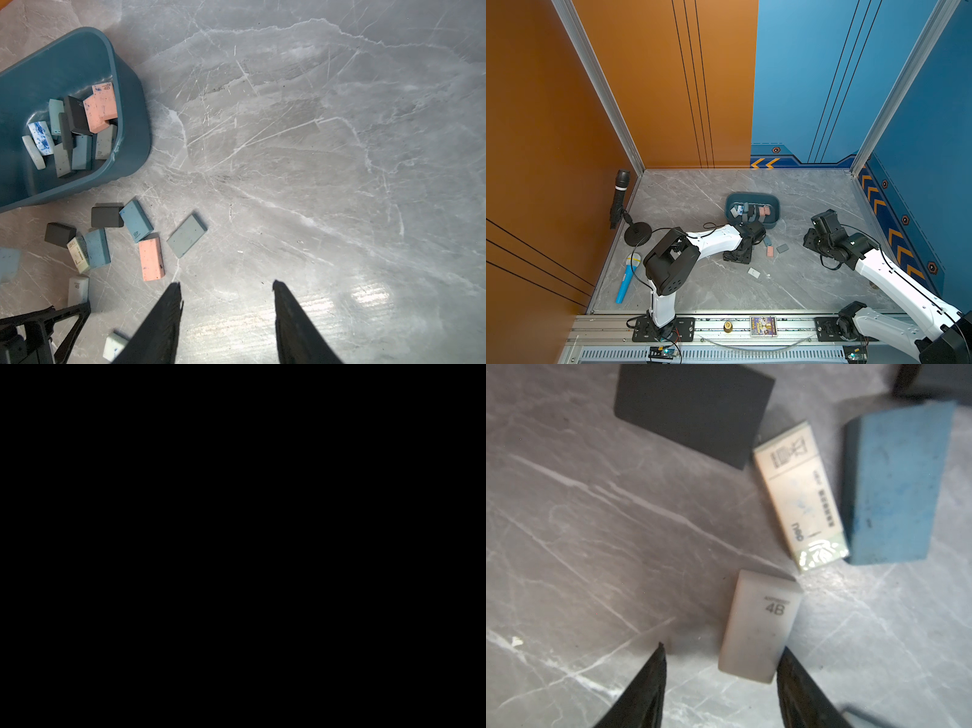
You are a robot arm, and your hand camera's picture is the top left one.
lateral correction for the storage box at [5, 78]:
left: 0.29m
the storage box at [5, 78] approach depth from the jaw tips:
0.22m
